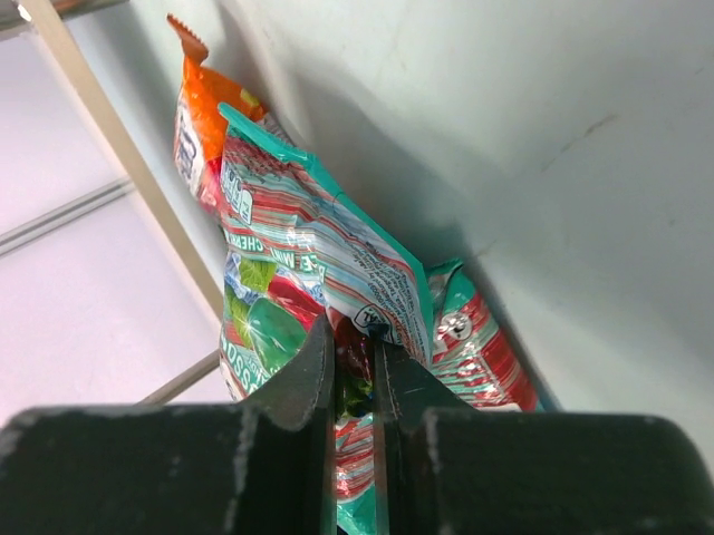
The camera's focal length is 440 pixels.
Q: Quick one: depth of point (386, 154)?
(A) 0.295m
(B) 0.527m
(C) 0.165m
A: (C)
Q: Depth of point (608, 264) from the viewer?
(A) 0.114m
(B) 0.066m
A: (A)
Q: What is the depth value of point (569, 319)?
(A) 0.137m
(B) 0.279m
(C) 0.067m
(D) 0.568m
A: (A)
Q: Please determine whether point (335, 174) is closer to the camera than point (150, 357).
(A) Yes
(B) No
A: (A)
Q: Is it more than 0.056m from the camera to point (531, 64)?
(A) No
(B) Yes
A: (B)
Q: Check whether the distance from the camera to point (649, 371) is below 0.3m.
(A) No
(B) Yes
A: (B)
Q: I want to know how far point (531, 64) is from point (335, 174).
(A) 0.069m
(B) 0.117m
A: (B)
